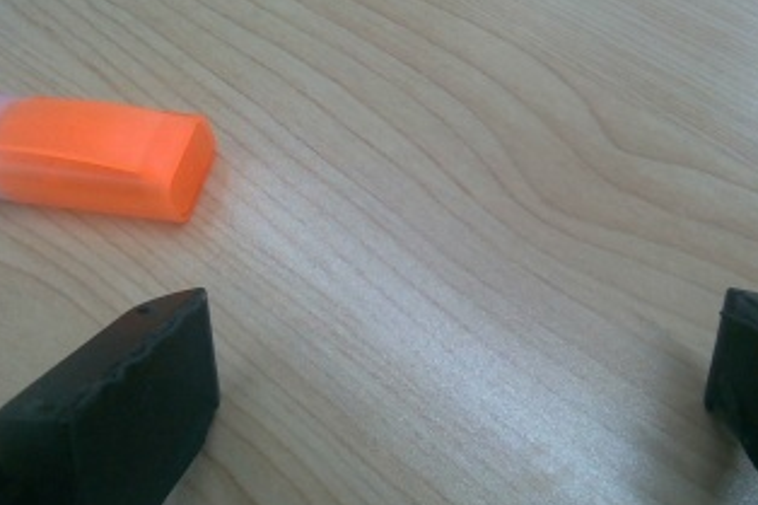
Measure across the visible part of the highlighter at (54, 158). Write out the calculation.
Actual size ≈ 2.4 cm
Opposite edges: (48, 206), (62, 98)
Size in pixels = √((62 - 48)² + (206 - 98)²) = 109 px
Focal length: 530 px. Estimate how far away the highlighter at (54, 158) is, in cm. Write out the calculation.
Distance from the camera = focal length × actual size / size in pixels = 530 × 2.4 / 109 = 11.7 cm
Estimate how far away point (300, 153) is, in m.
0.124
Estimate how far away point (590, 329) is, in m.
0.104
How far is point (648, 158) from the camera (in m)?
0.123
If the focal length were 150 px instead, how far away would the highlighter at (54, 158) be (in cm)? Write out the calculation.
Distance from the camera = focal length × actual size / size in pixels = 150 × 2.4 / 109 = 3.3 cm
